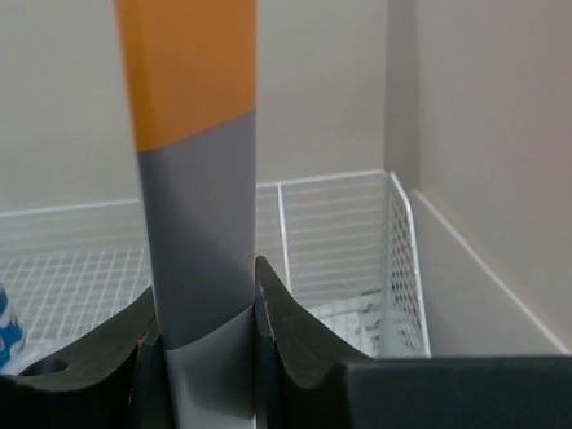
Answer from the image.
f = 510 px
I want the one farther from the camera, pixel (381, 220) or pixel (231, 213).
a. pixel (381, 220)
b. pixel (231, 213)
a

Pixel (202, 209) vs pixel (444, 259), which is nearer the lens?
a. pixel (444, 259)
b. pixel (202, 209)
b

Which is at less depth: pixel (95, 256) or pixel (227, 256)?
a. pixel (95, 256)
b. pixel (227, 256)
b

Pixel (445, 182) closer than 110cm to the lens?
a. Yes
b. No
a

